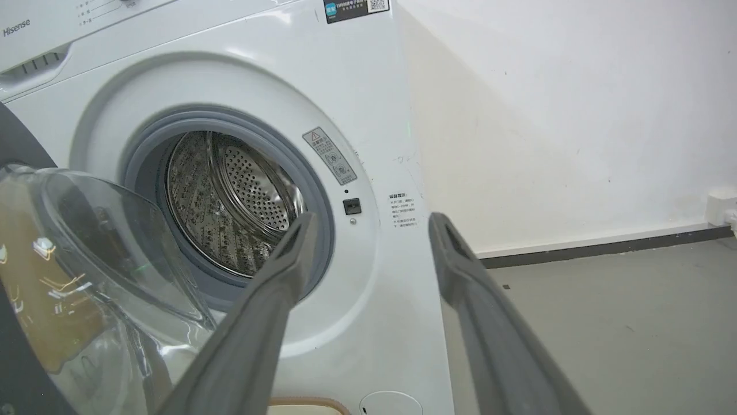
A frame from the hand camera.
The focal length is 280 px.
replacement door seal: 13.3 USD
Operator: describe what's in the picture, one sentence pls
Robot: A white front-loading washing machine with its door open stands beside a pale wall, with two dark gripper fingers in the foreground.
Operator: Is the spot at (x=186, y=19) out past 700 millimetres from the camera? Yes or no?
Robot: No
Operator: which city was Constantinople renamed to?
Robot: Constantinople is now called Istanbul.
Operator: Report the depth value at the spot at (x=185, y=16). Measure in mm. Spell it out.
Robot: Three hundred nine millimetres
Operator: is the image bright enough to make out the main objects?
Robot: Yes, it's lit well enough to make out the main objects clearly.
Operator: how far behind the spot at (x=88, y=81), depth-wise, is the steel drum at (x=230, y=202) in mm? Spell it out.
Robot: Four hundred forty-three millimetres
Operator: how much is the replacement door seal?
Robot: The replacement door seal costs 13.3 USD.
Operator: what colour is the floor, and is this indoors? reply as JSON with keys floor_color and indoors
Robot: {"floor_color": "grey", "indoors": true}
